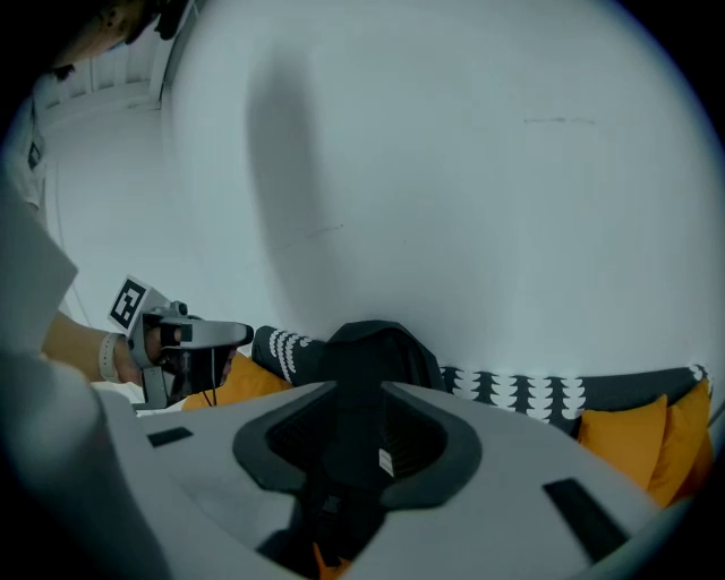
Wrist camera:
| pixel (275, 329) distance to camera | 0.585m. |
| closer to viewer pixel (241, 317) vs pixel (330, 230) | Pixel (330, 230). |
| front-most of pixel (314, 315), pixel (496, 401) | Pixel (496, 401). |
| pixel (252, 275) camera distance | 0.511m. |
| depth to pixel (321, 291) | 0.382m. |
